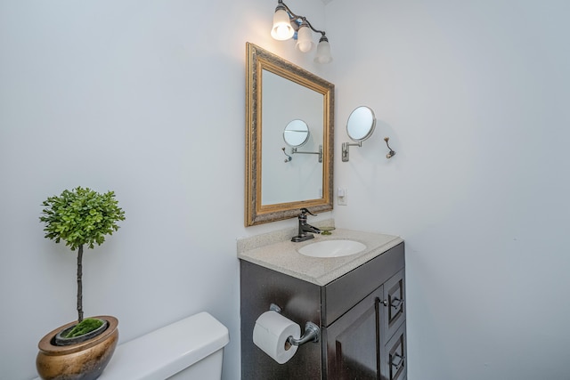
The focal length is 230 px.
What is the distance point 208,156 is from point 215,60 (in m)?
0.43

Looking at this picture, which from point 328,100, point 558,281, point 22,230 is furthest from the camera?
point 328,100

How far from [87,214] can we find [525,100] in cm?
173

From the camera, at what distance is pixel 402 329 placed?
4.42 feet

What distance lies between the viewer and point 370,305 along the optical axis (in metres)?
1.05

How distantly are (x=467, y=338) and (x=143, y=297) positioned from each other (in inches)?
61.3

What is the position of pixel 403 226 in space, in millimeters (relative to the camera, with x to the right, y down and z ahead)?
(707, 219, 1405)

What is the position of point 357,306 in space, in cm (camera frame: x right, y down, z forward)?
(30, 48, 96)

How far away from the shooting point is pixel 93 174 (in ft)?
2.44

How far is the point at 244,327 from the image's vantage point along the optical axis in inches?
43.8

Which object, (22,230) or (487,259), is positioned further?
(487,259)

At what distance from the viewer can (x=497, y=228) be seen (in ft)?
3.74

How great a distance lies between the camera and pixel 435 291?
4.29 feet

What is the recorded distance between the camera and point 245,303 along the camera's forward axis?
3.63 ft

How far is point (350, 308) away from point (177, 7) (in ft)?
4.50

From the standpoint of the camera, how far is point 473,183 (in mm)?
1190

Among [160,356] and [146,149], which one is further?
[146,149]

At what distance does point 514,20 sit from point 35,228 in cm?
202

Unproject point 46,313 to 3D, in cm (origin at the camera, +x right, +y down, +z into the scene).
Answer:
(-68, 35, 67)

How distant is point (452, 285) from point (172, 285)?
4.56 feet

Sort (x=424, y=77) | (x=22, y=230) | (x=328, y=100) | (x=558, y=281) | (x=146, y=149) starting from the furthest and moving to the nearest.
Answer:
(x=328, y=100) > (x=424, y=77) > (x=558, y=281) > (x=146, y=149) > (x=22, y=230)

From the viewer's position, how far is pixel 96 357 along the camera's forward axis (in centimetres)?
57

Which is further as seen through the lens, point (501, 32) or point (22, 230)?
point (501, 32)
